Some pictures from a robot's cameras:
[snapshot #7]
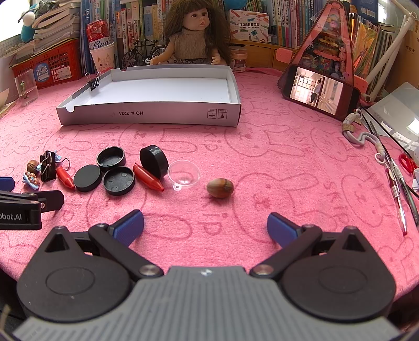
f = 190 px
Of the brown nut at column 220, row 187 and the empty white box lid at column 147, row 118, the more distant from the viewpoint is the empty white box lid.
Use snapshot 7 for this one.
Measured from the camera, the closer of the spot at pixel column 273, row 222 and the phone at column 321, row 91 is the spot at pixel column 273, row 222.
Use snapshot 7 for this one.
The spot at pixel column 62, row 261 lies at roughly two inches from the camera.
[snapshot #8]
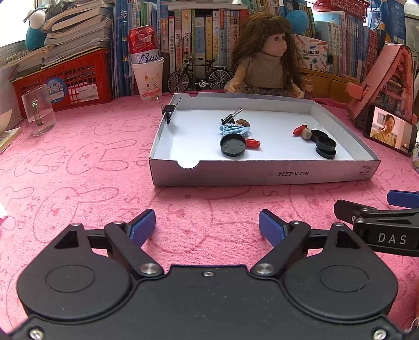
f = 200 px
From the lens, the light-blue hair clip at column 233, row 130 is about eleven inches away.
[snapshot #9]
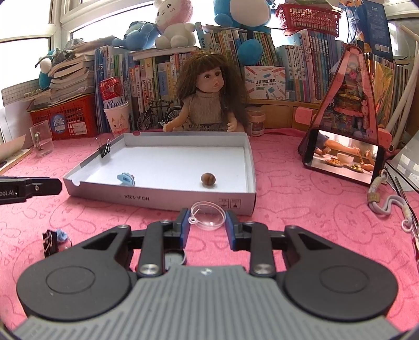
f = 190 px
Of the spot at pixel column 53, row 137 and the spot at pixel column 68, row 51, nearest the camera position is the spot at pixel column 68, row 51.
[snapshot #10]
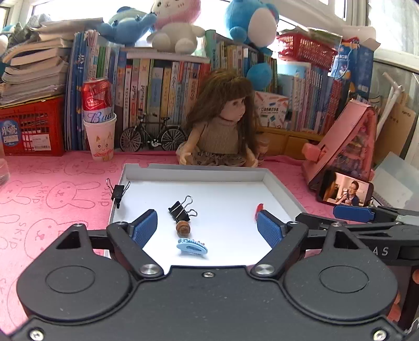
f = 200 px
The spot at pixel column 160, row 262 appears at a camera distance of eight inches.
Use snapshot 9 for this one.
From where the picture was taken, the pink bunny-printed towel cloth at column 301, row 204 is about ten inches away.
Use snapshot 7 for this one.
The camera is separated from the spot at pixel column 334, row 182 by eight inches.
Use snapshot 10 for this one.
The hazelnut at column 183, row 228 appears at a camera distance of ten inches.
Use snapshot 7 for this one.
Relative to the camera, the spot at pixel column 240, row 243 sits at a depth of six inches.
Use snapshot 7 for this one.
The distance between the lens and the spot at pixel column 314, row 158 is nine inches.
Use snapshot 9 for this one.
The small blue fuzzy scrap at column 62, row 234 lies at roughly seven inches from the camera.
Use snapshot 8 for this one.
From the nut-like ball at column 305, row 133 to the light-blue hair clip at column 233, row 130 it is five inches.
